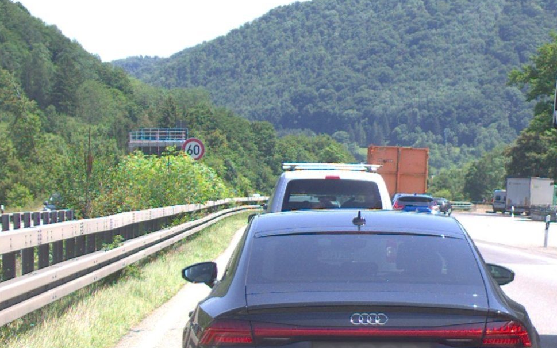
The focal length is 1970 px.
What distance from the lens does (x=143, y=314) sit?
2225 cm

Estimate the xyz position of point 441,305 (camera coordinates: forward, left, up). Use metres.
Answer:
(9.30, -0.77, -0.62)

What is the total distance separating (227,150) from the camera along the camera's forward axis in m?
61.6

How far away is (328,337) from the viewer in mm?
9323

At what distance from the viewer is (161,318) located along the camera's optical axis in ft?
75.1

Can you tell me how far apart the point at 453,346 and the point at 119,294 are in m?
14.7

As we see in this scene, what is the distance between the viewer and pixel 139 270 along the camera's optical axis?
27322mm

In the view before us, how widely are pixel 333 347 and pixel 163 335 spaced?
36.9 ft

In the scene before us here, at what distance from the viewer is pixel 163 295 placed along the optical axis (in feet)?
86.0

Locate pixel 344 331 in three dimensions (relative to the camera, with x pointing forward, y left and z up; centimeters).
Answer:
(922, -31, -73)

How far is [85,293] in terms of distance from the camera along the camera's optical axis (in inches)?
801

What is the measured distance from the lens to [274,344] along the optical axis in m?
9.33

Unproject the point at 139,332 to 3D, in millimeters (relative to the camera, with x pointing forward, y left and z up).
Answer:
(20629, 1455, -1647)

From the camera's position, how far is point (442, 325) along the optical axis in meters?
9.22
